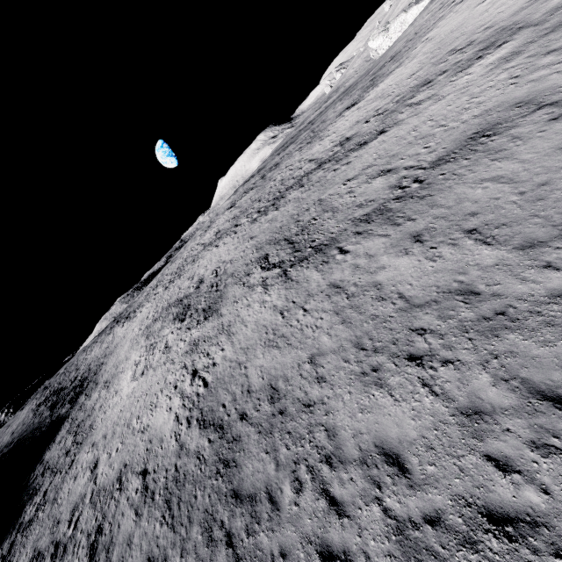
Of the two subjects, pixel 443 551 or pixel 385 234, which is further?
pixel 385 234

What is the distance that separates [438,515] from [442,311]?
5.73 m

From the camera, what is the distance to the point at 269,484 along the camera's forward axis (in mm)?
9414

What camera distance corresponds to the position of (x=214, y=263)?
35625mm

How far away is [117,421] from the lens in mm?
22703

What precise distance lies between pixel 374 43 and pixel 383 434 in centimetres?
8640

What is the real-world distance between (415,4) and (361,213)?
236ft

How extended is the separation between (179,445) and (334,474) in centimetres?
917

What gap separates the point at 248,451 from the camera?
10930 millimetres

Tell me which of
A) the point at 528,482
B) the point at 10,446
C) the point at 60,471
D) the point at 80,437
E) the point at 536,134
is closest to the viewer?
the point at 528,482

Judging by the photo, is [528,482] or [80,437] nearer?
[528,482]

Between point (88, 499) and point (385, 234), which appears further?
point (88, 499)

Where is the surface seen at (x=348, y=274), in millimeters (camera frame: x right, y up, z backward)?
(3453, 339, -14445)

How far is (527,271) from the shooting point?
865cm

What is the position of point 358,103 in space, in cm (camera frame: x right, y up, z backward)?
(1092, 2500, -3950)

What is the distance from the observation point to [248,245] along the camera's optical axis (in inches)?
1191

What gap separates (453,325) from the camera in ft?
29.6

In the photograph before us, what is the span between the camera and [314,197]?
2575 cm

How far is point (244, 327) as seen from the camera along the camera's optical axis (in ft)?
58.8

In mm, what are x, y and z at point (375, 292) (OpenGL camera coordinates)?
(4123, -518, -12273)

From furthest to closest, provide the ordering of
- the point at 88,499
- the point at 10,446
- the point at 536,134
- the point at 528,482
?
the point at 10,446 → the point at 88,499 → the point at 536,134 → the point at 528,482

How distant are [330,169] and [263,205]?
41.5ft

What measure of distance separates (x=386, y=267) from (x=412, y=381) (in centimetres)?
569
